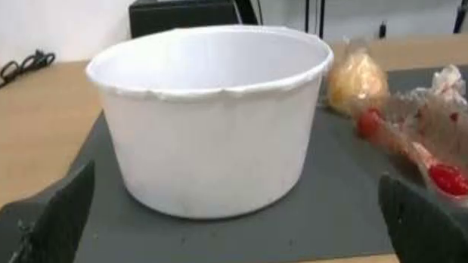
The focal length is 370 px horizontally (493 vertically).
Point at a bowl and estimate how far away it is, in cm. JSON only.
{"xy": [211, 120], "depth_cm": 27.5}
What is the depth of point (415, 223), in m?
0.102
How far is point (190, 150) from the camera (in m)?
0.289
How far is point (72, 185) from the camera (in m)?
0.111
